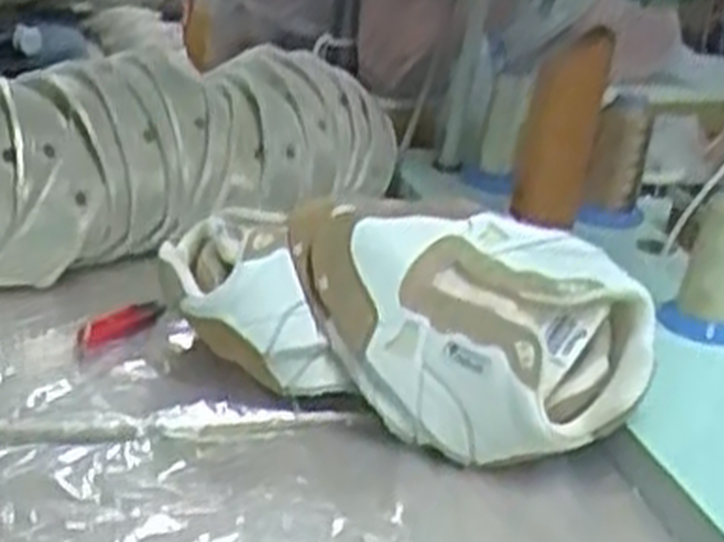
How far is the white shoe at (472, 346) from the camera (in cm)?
87.1
